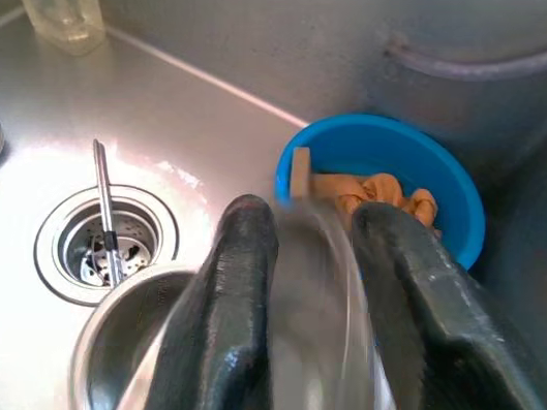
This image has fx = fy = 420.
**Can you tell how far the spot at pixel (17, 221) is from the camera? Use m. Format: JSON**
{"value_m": 0.343}

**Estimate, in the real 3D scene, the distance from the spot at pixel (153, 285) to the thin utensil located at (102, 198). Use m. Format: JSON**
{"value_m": 0.112}

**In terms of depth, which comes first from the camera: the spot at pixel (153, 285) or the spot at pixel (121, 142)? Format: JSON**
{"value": "spot at pixel (153, 285)"}

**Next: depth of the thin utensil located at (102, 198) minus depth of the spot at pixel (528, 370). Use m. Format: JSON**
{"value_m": 0.307}

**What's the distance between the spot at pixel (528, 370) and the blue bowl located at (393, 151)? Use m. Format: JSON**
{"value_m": 0.338}

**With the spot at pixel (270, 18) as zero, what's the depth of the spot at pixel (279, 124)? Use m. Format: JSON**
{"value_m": 0.069}

